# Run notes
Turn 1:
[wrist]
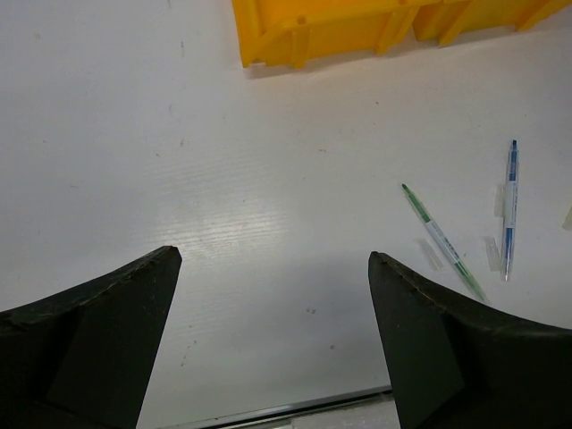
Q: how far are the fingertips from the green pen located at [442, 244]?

10.1 inches

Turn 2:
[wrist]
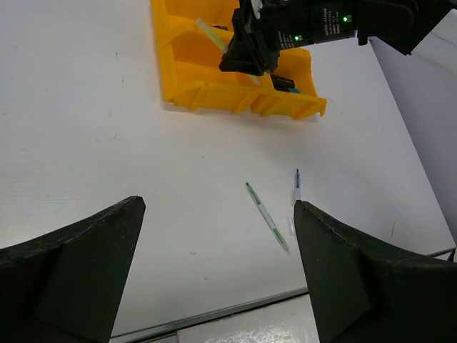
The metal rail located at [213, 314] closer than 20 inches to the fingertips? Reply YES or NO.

YES

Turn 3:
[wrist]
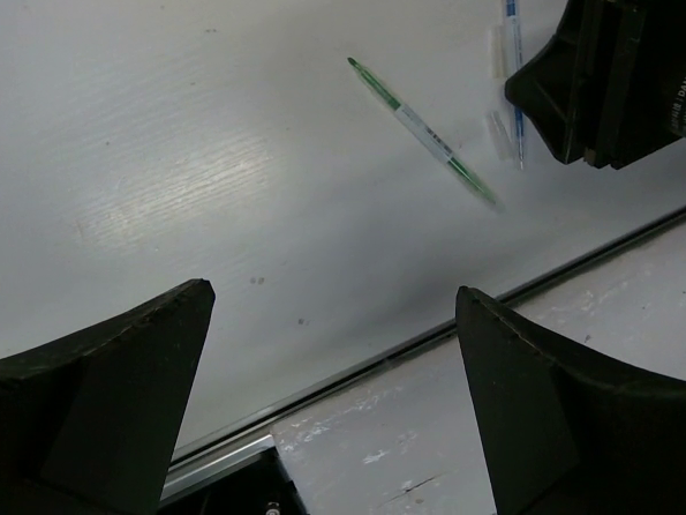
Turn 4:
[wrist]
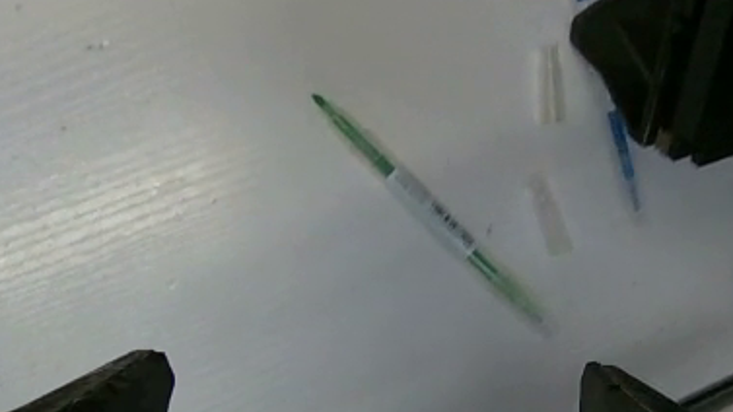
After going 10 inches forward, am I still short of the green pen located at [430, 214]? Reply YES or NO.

NO

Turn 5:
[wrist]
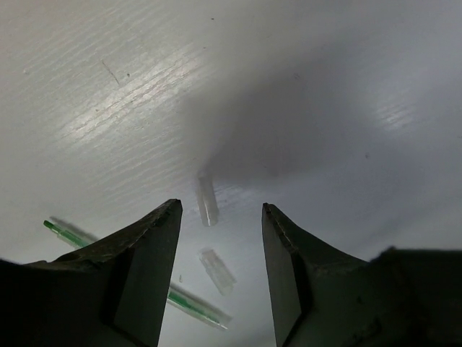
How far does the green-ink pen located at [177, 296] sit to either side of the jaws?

Left by 1.3 inches

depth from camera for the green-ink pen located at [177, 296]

7.9 inches

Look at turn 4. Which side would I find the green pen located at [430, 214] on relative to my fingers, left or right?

Right

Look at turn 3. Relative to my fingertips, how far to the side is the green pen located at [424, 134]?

Right by 2.2 inches

